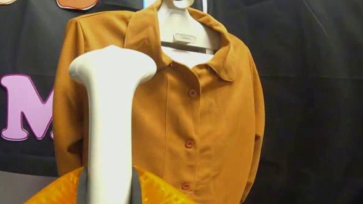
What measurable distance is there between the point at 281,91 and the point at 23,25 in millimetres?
1148

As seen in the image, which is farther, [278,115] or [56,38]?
[278,115]

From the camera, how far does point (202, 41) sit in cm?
39.1

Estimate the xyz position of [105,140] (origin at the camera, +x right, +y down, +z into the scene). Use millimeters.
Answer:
(-47, 29, 121)

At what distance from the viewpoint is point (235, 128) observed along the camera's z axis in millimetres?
412

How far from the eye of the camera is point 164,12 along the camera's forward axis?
36.1 cm

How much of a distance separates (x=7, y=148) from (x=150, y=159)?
710 millimetres

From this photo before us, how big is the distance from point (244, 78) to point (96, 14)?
1.111 feet

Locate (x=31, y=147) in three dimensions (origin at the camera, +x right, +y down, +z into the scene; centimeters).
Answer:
(-59.8, 24.4, 65.1)

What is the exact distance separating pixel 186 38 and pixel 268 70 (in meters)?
0.642

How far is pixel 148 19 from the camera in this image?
0.308 m

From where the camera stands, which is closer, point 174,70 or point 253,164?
point 174,70

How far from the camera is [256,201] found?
0.812 m

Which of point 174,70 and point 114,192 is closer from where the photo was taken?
point 114,192

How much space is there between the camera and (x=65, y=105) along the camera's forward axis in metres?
0.260

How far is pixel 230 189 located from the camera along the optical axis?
0.418 metres

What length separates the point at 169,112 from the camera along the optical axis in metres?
0.332
